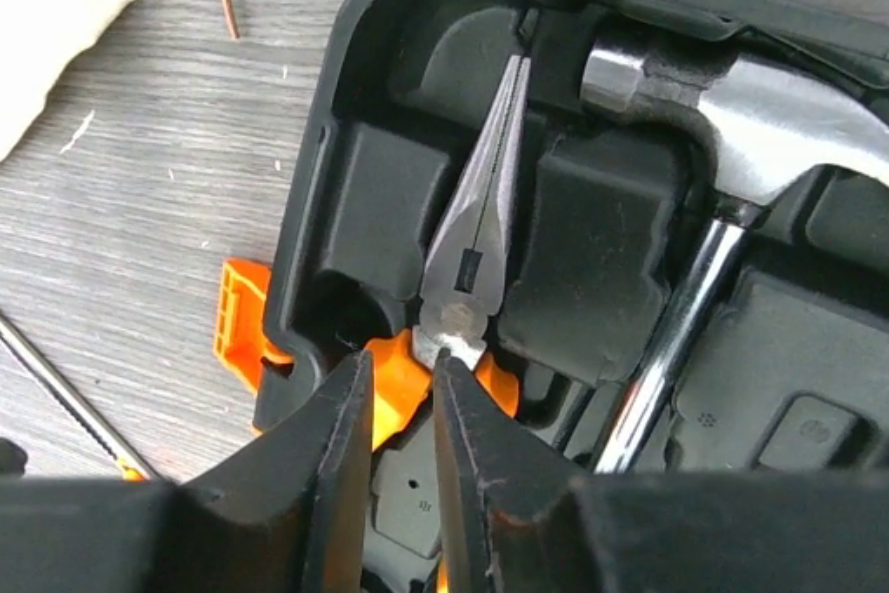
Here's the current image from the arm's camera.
1. Does the extended centerline of the gripper come within 36mm of the hammer located at (x=766, y=122)? Write 1 for yes and 0 for no.
0
2. The black tool case located at (x=832, y=362), relative to the gripper: left side or right side?
right
3. How big is the gap between the gripper tips and the orange latch located at (x=240, y=345) (millimetres)? Just the number.
96
4. By how much should the gripper move forward to bring its tips level with the hammer located at (x=766, y=122) (millimetres)? Just the number.
22
